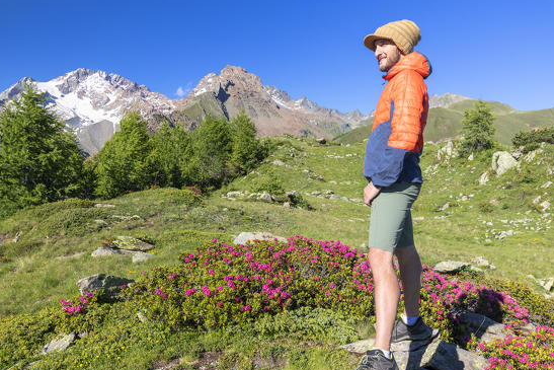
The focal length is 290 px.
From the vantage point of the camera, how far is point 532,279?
38.7ft

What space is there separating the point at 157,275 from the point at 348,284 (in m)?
4.51

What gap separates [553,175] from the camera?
913 inches

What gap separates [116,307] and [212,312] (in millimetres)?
3089

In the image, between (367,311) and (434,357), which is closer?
(434,357)

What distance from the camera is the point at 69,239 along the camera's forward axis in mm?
13889

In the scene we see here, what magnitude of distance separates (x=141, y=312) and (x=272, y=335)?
3.24 metres

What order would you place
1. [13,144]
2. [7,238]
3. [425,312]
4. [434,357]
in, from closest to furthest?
1. [434,357]
2. [425,312]
3. [7,238]
4. [13,144]

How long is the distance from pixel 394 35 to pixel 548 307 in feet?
28.9

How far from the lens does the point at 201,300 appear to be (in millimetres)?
5660

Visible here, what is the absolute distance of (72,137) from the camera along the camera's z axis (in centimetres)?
2841

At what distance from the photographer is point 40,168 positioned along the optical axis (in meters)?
20.3

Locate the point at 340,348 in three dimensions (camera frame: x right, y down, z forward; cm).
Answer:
(100, 257, 457)

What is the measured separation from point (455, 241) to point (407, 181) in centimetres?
1835

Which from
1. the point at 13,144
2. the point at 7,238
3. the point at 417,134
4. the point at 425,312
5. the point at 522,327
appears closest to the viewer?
the point at 417,134

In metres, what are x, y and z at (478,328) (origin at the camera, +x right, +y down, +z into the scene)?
(4.00, 2.85, 5.80)

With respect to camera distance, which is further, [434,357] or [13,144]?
[13,144]

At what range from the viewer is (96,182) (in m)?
28.3

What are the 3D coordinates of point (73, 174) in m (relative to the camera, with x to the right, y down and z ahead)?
(-17.69, -0.88, 24.50)

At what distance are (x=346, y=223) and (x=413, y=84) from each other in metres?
19.8

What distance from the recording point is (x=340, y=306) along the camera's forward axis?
5.99 metres

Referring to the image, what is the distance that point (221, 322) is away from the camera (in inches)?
213

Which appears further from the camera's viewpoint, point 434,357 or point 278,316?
point 278,316
